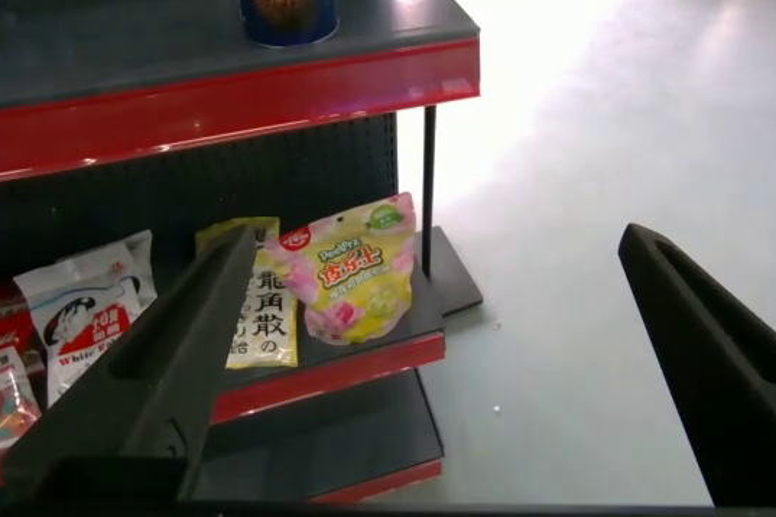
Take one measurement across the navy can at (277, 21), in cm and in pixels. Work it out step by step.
True size ≈ 6.0 cm
Edge pixels: (244, 21), (337, 21)
Size in the image = 337 - 244 = 93 px
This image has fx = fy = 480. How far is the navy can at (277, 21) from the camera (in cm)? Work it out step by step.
Depth = focal length · true size / size in the image = 480 · 6.0 / 93 = 31.0 cm
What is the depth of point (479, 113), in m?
1.795
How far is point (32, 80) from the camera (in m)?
0.294
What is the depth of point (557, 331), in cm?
128.2
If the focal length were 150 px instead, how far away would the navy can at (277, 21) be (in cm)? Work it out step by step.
Depth = focal length · true size / size in the image = 150 · 6.0 / 93 = 9.7 cm
